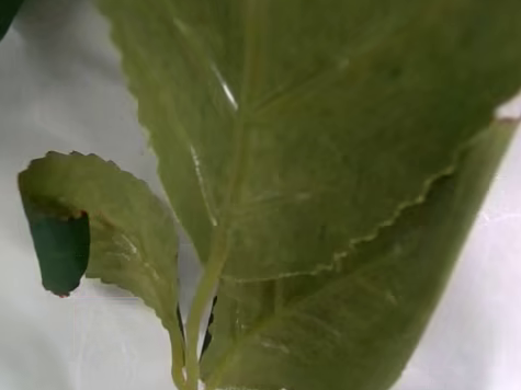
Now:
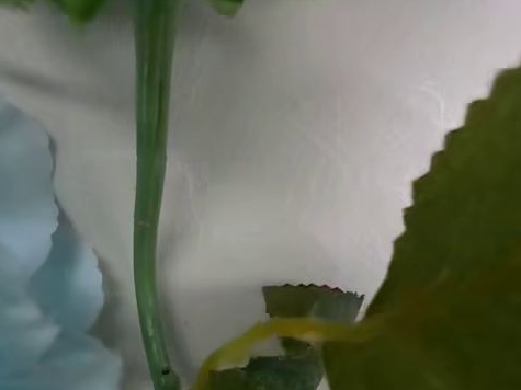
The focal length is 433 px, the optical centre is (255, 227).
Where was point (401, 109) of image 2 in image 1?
out of view
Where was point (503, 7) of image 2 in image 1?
out of view
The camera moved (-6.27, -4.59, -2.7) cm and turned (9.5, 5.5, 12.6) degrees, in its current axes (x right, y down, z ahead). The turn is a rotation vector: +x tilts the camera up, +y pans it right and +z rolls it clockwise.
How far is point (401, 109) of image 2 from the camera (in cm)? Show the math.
Same point in image 1: out of view, so can't triangulate
Estimated depth ≈ 9.0 cm
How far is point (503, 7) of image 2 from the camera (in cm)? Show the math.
Same point in image 1: out of view, so can't triangulate
Estimated depth ≈ 8.9 cm
